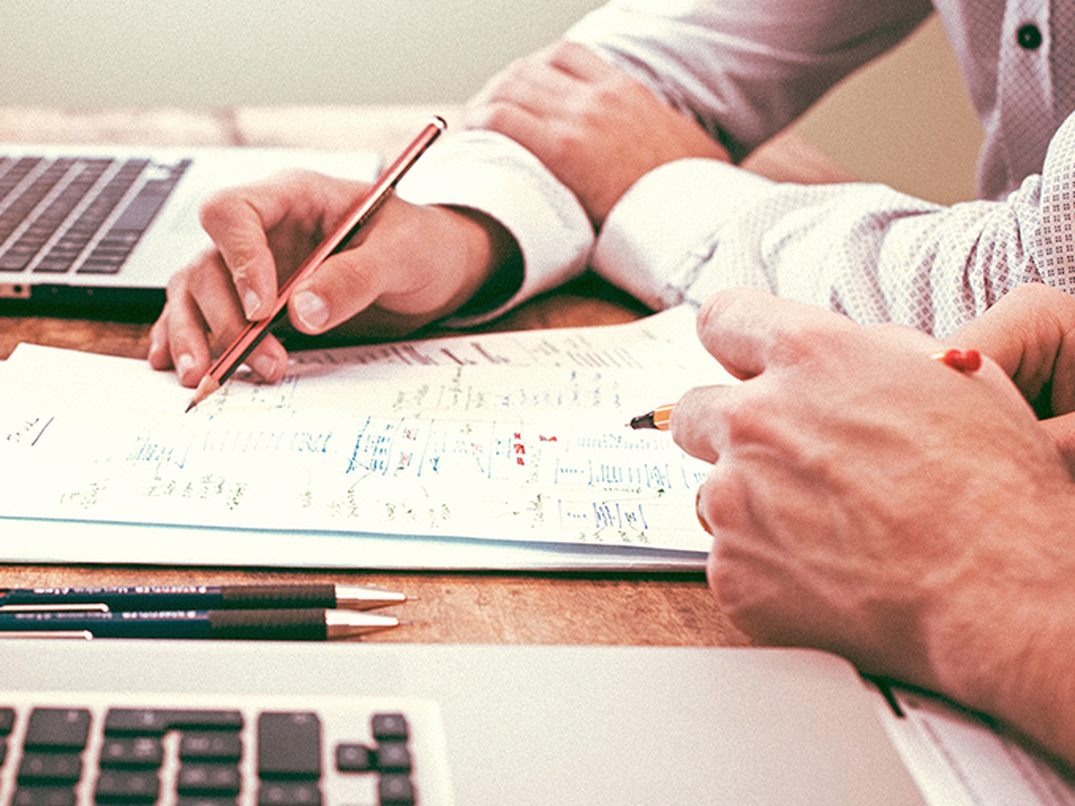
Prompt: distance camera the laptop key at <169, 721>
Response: 276 millimetres

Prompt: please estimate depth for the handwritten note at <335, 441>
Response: 391 millimetres

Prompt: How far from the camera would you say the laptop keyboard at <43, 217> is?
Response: 522 millimetres

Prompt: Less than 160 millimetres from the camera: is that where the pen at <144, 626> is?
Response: no

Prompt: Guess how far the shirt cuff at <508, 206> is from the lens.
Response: 500 millimetres

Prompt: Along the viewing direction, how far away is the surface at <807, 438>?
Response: 323 millimetres

